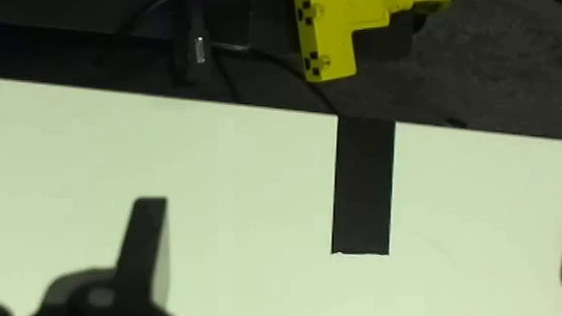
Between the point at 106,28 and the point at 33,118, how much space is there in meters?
0.090

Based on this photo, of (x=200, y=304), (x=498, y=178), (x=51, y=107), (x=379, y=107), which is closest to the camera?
(x=51, y=107)

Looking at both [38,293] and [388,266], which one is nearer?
[38,293]

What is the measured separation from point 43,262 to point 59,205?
46 mm

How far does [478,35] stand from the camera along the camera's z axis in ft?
5.090

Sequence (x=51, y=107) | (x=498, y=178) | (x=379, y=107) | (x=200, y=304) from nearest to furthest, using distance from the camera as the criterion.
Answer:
1. (x=51, y=107)
2. (x=200, y=304)
3. (x=498, y=178)
4. (x=379, y=107)

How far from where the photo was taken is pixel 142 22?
1.878ft

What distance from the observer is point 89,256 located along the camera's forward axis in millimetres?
570

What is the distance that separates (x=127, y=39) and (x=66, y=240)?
16.9 centimetres

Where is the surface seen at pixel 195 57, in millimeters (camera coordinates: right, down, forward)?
(-64, -76, 547)

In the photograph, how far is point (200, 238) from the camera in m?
0.591

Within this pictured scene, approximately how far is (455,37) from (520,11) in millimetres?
155

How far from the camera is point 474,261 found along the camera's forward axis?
0.651 meters

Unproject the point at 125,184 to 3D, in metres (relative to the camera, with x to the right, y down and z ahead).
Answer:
(-0.123, 0.021, 0.573)

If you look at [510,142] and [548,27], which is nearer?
[510,142]

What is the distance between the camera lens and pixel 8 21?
548 millimetres

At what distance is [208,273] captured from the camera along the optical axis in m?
0.595

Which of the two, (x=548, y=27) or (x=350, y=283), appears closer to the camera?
(x=350, y=283)

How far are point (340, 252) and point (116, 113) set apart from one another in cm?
21.7

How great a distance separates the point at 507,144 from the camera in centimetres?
65.1

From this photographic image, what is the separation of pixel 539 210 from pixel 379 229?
5.76 inches

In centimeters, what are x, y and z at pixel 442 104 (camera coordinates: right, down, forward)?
(32.8, -11.0, 154.1)

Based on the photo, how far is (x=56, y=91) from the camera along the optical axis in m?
0.554
